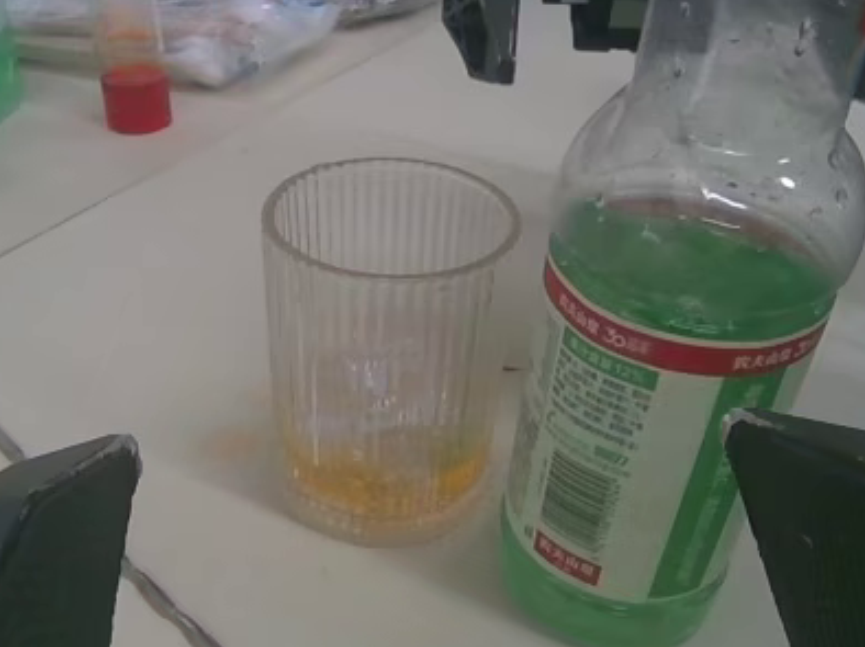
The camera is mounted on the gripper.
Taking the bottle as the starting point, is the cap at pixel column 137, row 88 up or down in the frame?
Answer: up
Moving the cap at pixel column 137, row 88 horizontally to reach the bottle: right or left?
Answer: right
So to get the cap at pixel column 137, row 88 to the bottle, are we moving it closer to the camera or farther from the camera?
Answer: closer
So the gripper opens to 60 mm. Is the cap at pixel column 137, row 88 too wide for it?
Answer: No.
